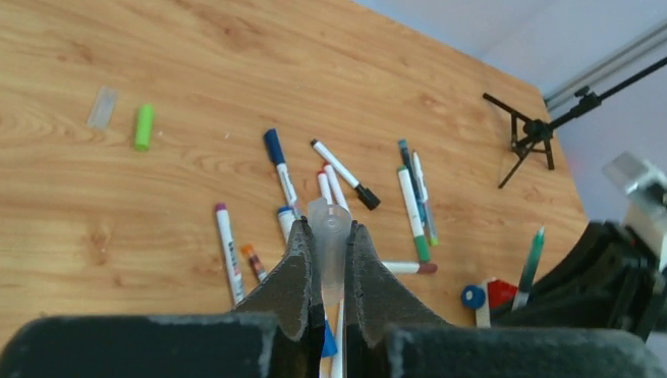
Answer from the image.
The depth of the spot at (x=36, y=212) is 32cm.
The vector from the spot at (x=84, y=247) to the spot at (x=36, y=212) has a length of 4cm.
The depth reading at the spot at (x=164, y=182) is 39cm.
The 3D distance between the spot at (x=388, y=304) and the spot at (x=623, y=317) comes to 32cm.
